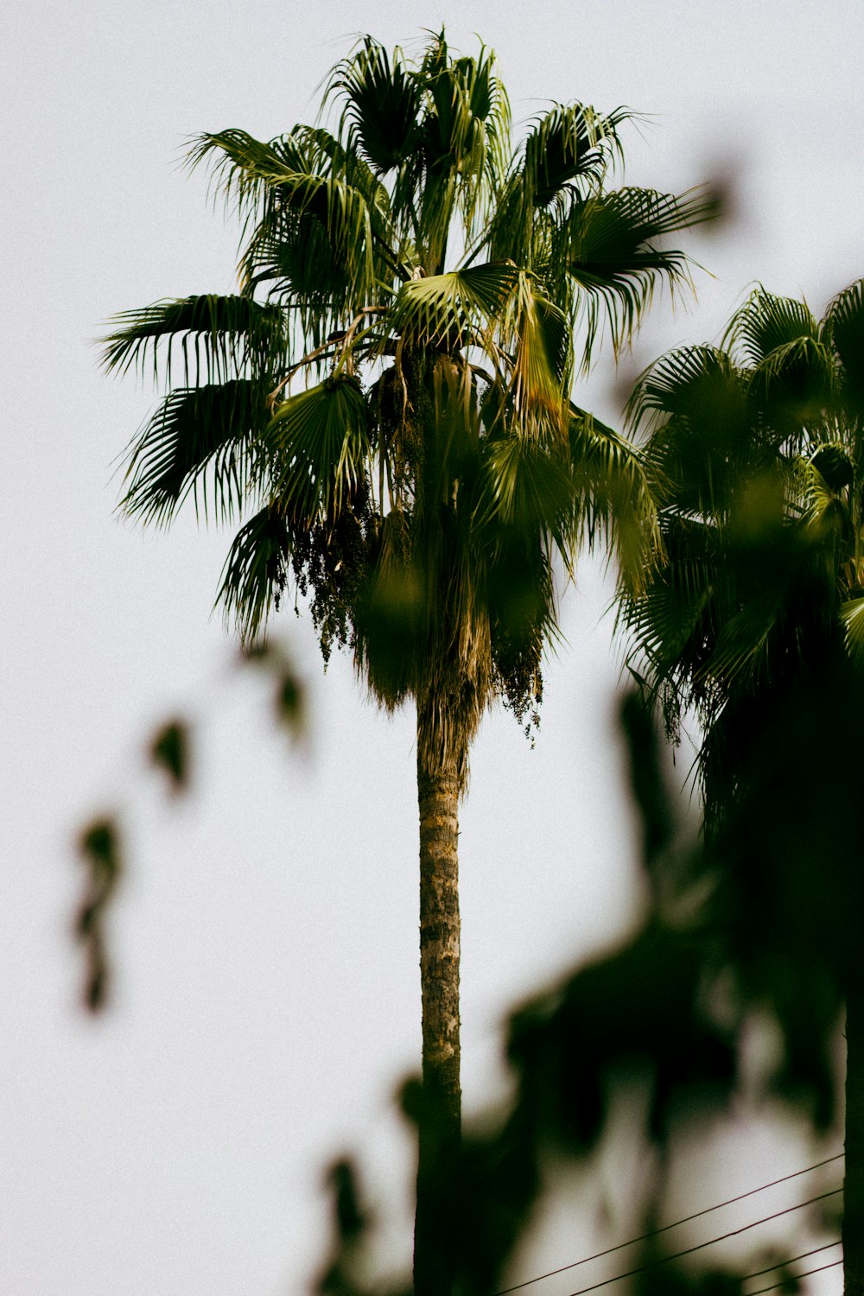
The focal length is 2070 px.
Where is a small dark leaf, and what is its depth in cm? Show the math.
Position in the image: (98, 904)
Edge pixels: (90, 1010), (105, 818)
Apparent size = √((105 − 90)² + (1010 − 818)²) = 193 px
Real size ≈ 11.0 cm
Distance from the camera = focal length × real size / apparent size = 2070 × 11.0 / 193 = 118.0 cm
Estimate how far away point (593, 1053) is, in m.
0.696
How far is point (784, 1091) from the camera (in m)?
0.707
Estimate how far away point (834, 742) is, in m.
0.738
